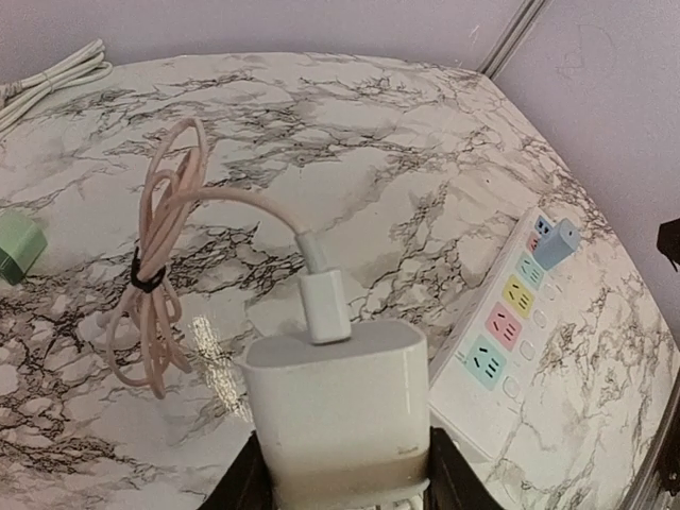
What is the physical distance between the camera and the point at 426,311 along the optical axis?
0.295 meters

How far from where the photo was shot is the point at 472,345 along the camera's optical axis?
0.254m

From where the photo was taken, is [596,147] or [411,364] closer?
[411,364]

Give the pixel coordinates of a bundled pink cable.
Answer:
(159, 266)

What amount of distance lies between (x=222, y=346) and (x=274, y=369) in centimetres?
17.3

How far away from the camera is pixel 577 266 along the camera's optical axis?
41.9cm

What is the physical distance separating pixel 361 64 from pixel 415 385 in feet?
1.734

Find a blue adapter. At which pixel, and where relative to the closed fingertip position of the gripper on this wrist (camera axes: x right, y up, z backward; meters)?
(555,242), offset (0.205, 0.073, -0.222)

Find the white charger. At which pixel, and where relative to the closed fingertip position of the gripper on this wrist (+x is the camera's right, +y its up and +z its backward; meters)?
(338, 398), offset (-0.003, 0.025, 0.023)

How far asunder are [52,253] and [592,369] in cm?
53.2

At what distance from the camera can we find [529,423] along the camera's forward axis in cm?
27.1

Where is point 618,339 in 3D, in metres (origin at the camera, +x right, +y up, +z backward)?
(0.366, -0.103, -0.380)

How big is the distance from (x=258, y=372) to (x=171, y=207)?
72mm

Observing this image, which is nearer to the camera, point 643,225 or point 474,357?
point 474,357

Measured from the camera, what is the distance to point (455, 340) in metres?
0.259

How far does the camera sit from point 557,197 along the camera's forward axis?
1.619 ft

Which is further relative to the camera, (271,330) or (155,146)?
(155,146)

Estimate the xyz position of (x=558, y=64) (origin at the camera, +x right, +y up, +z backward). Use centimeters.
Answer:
(42.2, 39.5, -55.7)

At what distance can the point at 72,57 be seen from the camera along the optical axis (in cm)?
27.3

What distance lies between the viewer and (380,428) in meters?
0.071
